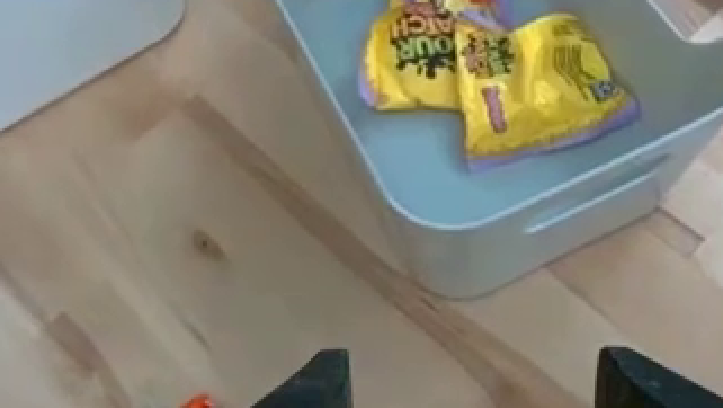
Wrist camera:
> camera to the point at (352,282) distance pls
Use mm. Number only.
307
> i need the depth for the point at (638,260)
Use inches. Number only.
11.7
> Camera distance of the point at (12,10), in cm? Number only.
31.9
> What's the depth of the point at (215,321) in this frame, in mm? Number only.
306
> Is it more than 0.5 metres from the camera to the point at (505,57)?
No
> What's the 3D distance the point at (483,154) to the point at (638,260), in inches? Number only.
3.1
